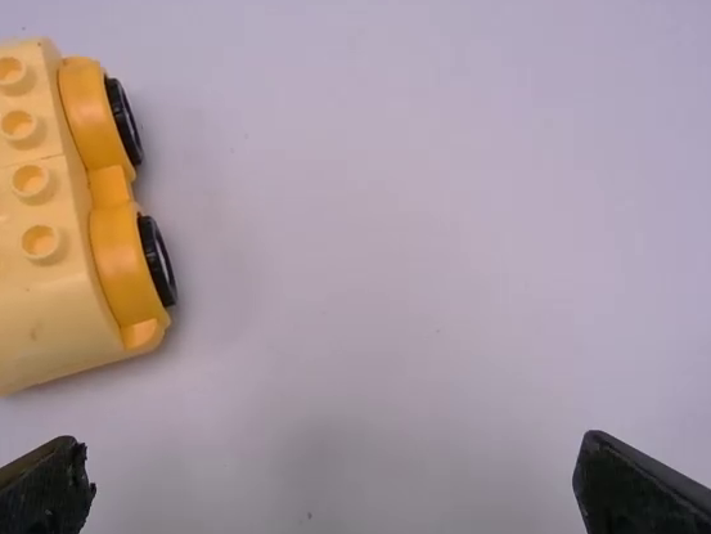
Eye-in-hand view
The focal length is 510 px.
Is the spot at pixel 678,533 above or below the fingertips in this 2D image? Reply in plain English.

The spot at pixel 678,533 appears below the fingertips in the 2D image.

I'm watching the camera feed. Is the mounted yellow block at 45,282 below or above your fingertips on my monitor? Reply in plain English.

The mounted yellow block at 45,282 appears above the fingertips in the image.

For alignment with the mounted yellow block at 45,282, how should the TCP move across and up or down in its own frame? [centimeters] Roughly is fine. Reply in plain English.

The in-plane displacement from the gripper axis to the mounted yellow block at 45,282 amounts to 6 cm to the left and 2 cm up.

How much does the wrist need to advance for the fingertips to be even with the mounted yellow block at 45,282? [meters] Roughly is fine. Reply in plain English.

Depth-wise, along the approach, the mounted yellow block at 45,282 lies in front of the fingers by 0.03 m.

